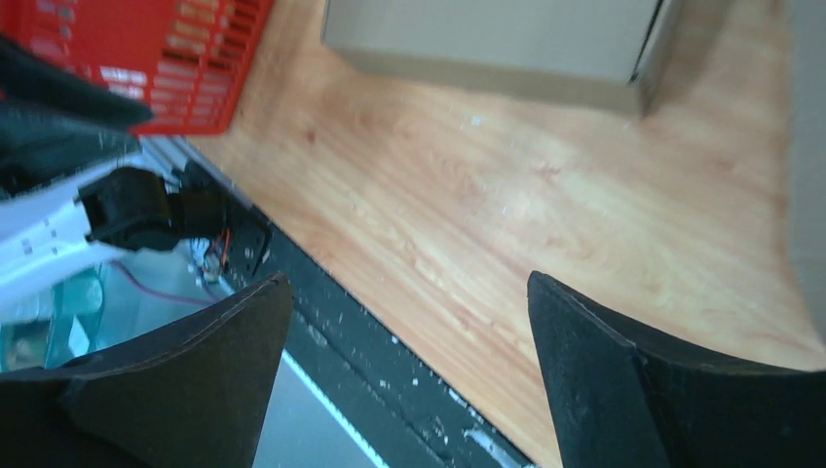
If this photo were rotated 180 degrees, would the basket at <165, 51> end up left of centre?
no
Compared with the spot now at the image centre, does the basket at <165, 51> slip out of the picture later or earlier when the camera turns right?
earlier
